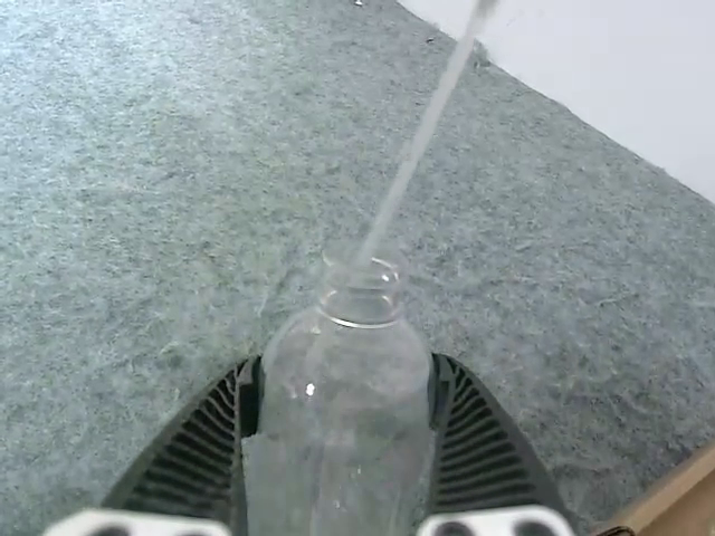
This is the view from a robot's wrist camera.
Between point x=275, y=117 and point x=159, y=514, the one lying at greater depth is point x=275, y=117.
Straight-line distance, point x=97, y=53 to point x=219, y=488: 36.6 cm.
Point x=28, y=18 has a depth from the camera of 36.6 cm.
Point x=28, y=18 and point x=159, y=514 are 42.4 cm apart.
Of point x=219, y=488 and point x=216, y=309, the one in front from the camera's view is point x=219, y=488.
